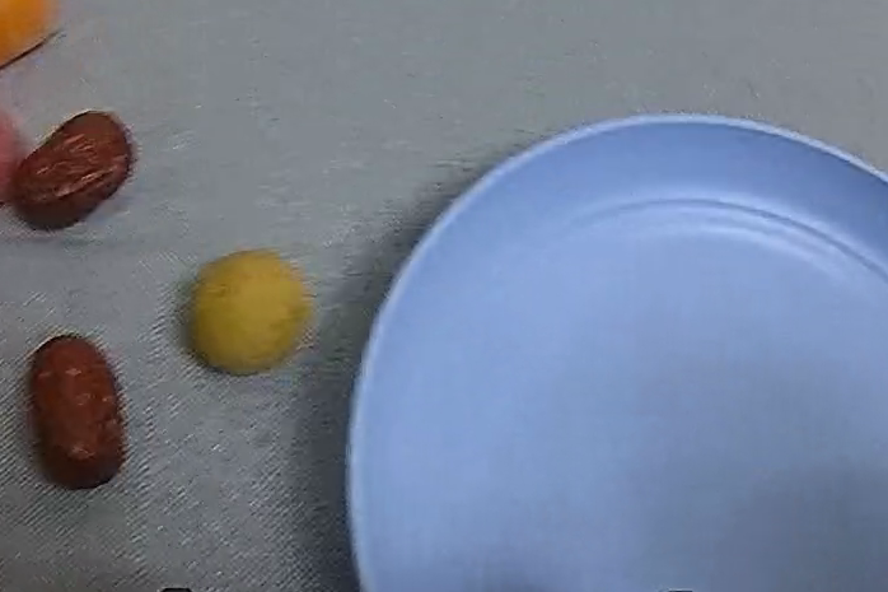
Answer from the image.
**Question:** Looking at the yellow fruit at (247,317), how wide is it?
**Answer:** 2.7 cm

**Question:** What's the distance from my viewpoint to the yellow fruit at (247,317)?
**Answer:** 20.2 cm

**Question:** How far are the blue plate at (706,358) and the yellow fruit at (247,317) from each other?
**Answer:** 11.2 cm

